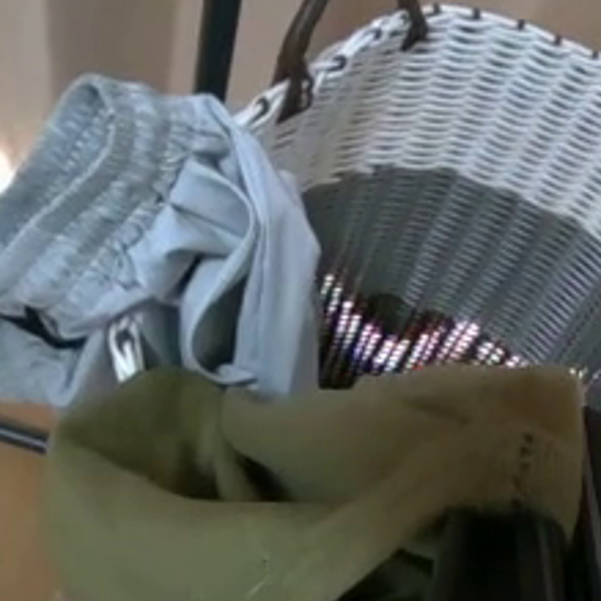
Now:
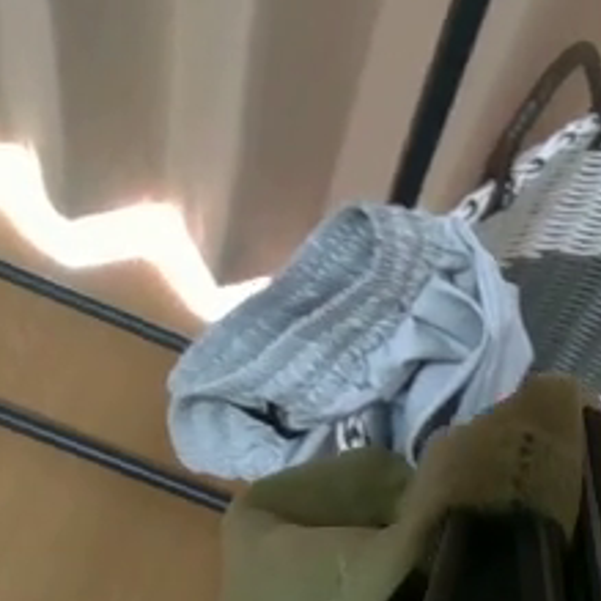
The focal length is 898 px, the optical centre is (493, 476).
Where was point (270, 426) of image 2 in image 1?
[39, 337]
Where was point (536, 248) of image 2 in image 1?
[367, 162]
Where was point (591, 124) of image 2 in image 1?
[399, 21]
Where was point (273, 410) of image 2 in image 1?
[34, 316]
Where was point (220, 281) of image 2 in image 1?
hidden
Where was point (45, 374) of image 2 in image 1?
out of view
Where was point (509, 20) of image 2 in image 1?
out of view
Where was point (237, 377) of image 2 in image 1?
out of view
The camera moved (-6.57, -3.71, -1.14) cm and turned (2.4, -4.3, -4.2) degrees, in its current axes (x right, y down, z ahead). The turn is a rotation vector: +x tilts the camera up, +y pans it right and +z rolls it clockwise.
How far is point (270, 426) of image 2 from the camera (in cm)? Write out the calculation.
Match in image 1: (39, 337)
Lens distortion: small
With the camera's turn undone = (39, 337) rotated by (-2.4, 4.3, 4.2) degrees = (133, 350)
Parallax in x = 133 − 270 = -137 px
Pixels from centre = 133 − 493 = -360 px
Depth = (focal length × move right − pixels from centre × move ahead) / parallax = (898 × (-6.57) − (-360) × (-1.14)) / (-137) = (-5899.86 − 410.4) / (-137) = -6310.26 / (-137) = 46.1 cm
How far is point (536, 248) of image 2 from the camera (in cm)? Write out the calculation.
Match in image 1: (367, 162)
Lens distortion: small
With the camera's turn undone = (367, 162) rotated by (-2.4, 4.3, 4.2) degrees = (458, 200)
Parallax in x = 458 − 536 = -78 px
Pixels from centre = 458 − 493 = -35 px
Depth = (focal length × move right − pixels from centre × move ahead) / parallax = (898 × (-6.57) − (-35) × (-1.14)) / (-78) = (-5899.86 − 39.9) / (-78) = -5939.76 / (-78) = 76.2 cm
